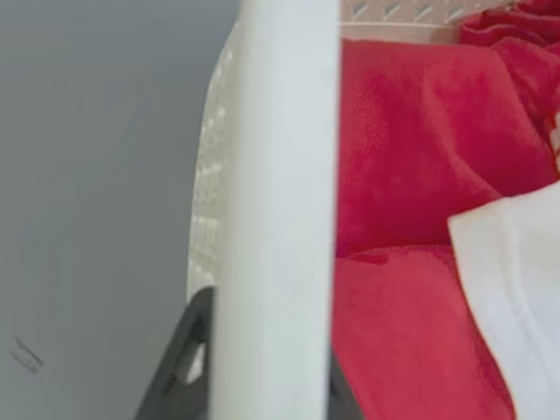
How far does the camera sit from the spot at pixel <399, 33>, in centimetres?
19.7cm.
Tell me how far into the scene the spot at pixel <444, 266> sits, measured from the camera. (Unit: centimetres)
15.0cm.
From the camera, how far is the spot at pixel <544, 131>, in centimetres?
15.9cm.
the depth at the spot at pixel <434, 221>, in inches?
6.2in.
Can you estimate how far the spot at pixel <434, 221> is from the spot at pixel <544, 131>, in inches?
1.4in.
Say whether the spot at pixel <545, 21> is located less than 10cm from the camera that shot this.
No.
